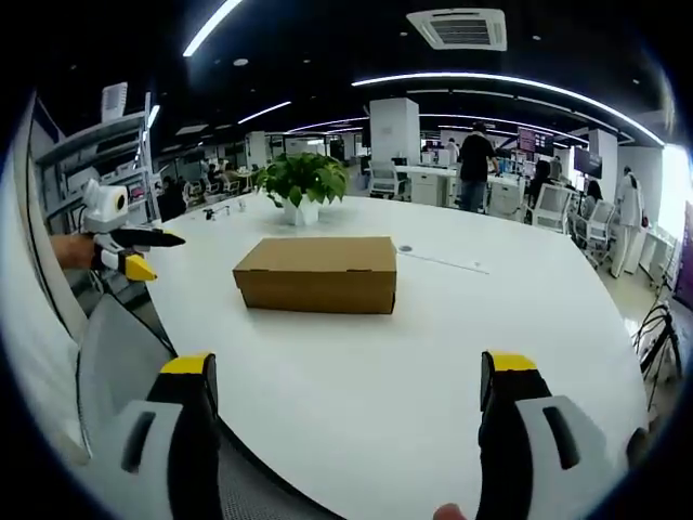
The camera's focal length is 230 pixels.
What's the depth of the surface at (x=517, y=273) in this frame, in cm? Answer in JSON.
Answer:
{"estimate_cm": 47.9}
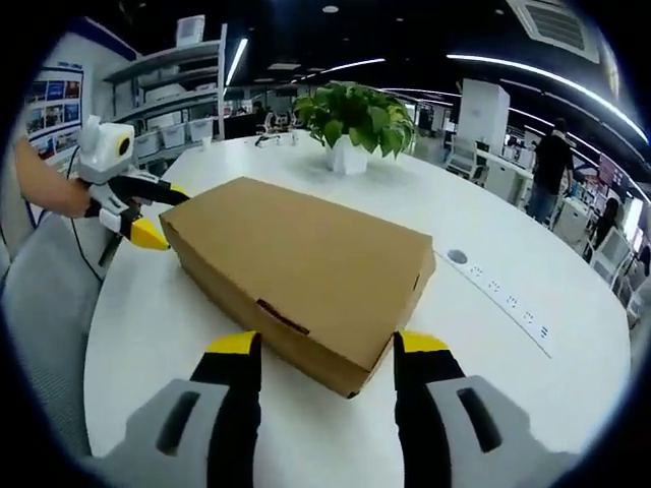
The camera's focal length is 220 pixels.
What's the depth of the surface at (x=277, y=363) in this frame, in cm? Answer in JSON.
Answer:
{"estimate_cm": 17.4}
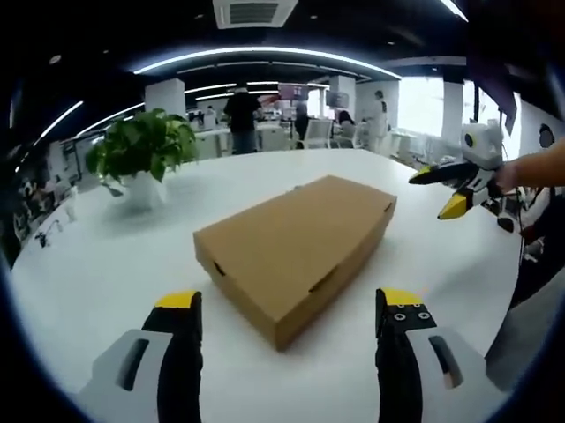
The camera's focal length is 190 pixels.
What's the depth of the surface at (x=415, y=266) in this frame, in cm? Answer in JSON.
Answer:
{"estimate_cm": 26.3}
